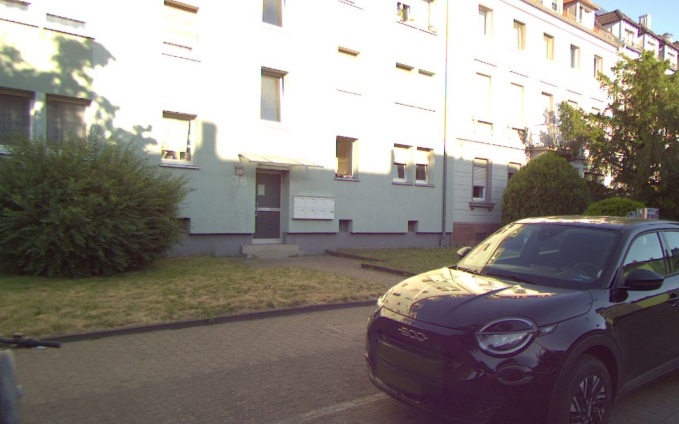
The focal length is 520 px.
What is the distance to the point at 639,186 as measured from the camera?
774 inches

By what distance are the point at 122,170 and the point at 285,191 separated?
242 inches

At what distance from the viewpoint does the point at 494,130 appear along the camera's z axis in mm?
21730

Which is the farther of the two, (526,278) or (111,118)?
(111,118)

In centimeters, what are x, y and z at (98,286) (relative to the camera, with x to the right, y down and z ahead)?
(-376, 113, 851)

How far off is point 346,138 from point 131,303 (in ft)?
39.9

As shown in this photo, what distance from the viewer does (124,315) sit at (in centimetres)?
666

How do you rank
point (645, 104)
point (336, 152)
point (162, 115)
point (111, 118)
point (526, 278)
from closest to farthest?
point (526, 278) < point (111, 118) < point (162, 115) < point (336, 152) < point (645, 104)

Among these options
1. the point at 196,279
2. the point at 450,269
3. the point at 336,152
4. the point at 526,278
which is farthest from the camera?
the point at 336,152

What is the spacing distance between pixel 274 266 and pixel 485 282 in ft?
27.6

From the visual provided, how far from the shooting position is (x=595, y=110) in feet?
73.4

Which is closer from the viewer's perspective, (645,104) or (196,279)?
(196,279)

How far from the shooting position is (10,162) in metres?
10.2

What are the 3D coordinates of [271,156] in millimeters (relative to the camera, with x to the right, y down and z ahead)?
(-1941, -1558, 15508)

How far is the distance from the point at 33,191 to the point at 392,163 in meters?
14.7

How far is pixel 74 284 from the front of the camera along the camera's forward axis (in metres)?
8.63

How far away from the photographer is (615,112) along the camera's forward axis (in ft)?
73.1

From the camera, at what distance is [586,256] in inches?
199

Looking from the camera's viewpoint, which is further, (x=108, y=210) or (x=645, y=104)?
(x=645, y=104)

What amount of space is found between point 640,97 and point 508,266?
2017 centimetres

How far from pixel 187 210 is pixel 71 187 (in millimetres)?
4458

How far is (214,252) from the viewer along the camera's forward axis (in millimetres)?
14599

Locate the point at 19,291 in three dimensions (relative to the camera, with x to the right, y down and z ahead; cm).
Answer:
(-467, 112, 803)
